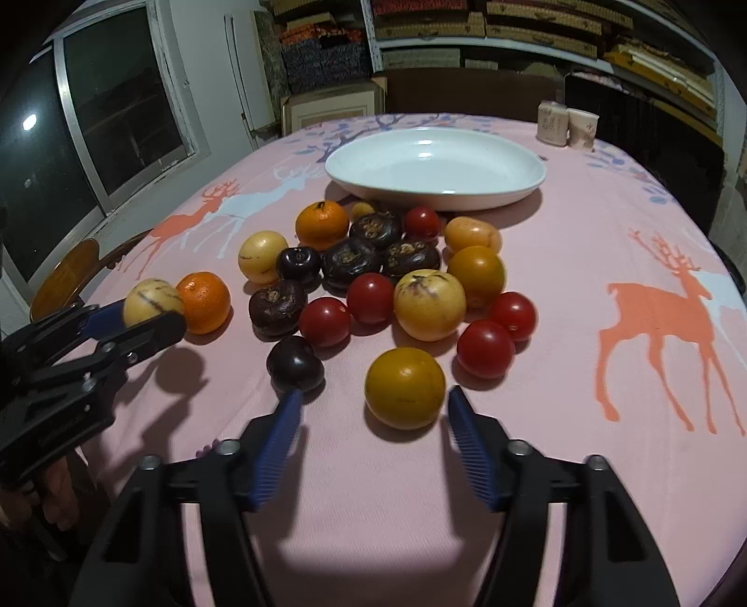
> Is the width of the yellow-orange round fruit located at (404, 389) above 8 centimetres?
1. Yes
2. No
2.
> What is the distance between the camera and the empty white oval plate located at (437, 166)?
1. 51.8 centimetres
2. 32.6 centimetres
2.
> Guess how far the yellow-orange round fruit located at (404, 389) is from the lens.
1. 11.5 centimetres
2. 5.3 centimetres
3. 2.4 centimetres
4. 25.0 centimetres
1.
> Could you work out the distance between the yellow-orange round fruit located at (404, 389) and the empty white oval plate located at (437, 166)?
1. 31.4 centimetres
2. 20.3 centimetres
1.
